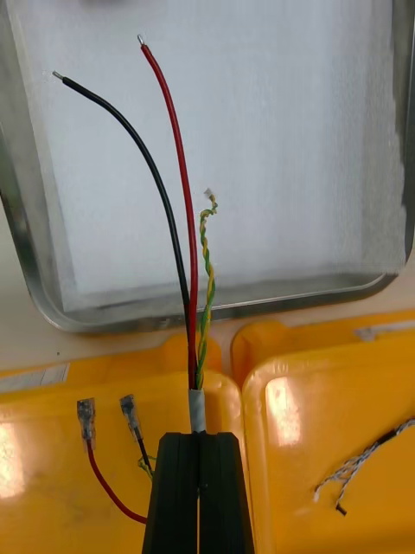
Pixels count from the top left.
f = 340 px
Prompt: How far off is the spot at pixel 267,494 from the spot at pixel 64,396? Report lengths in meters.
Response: 0.163

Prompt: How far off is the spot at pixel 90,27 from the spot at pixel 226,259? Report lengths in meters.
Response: 0.166

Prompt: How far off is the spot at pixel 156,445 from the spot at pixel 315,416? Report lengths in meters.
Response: 0.145

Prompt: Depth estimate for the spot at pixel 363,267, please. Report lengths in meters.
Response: 0.247

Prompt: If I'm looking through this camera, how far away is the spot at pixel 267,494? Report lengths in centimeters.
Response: 24.7

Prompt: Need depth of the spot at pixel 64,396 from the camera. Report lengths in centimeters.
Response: 20.4

